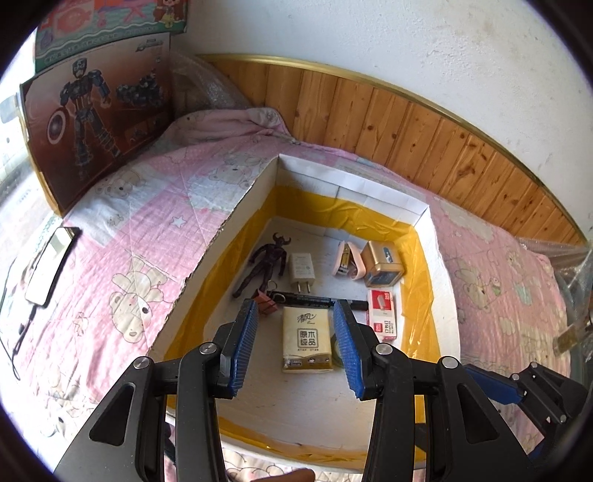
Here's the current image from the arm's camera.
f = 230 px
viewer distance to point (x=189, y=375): 6.0 centimetres
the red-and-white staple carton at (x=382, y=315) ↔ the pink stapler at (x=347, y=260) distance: 9.3 centimetres
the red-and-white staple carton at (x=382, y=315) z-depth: 27.2 centimetres
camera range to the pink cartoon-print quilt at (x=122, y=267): 27.0 centimetres
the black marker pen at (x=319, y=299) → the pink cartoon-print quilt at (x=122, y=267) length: 29.0 centimetres
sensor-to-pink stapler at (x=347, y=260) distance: 31.9 centimetres
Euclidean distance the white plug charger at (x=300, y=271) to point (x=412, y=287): 15.0 centimetres
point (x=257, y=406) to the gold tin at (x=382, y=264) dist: 23.1 centimetres
